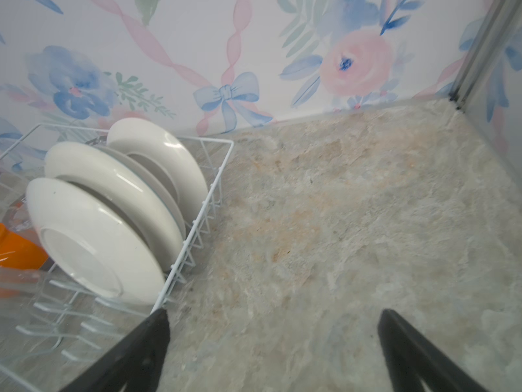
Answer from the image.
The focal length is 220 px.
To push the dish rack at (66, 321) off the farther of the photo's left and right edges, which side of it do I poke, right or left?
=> left
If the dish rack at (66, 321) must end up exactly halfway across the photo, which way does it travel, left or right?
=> right
